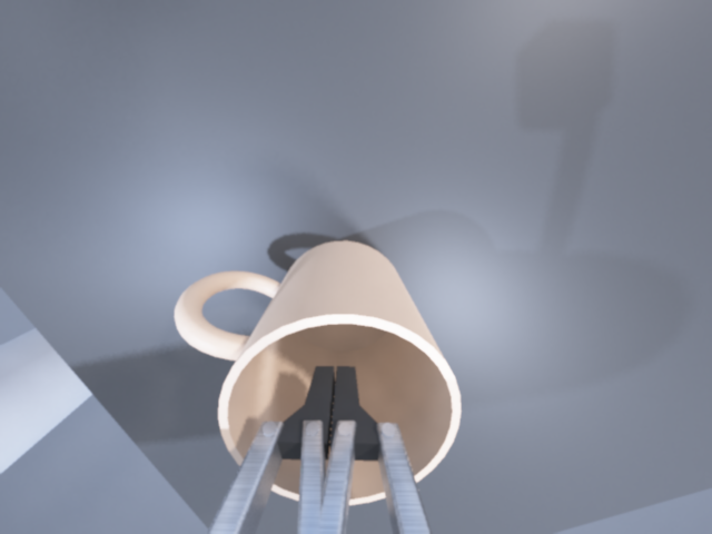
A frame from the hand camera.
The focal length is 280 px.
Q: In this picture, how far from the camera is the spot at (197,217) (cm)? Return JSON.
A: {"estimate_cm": 18.1}
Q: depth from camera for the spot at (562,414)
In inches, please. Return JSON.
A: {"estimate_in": 9.6}
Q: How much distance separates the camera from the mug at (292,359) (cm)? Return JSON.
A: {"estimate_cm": 17.6}
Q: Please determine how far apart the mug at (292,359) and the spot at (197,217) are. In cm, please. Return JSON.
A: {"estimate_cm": 11.0}
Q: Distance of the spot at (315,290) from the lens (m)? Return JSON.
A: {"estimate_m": 0.110}
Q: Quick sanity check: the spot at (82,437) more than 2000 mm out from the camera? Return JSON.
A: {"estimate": false}
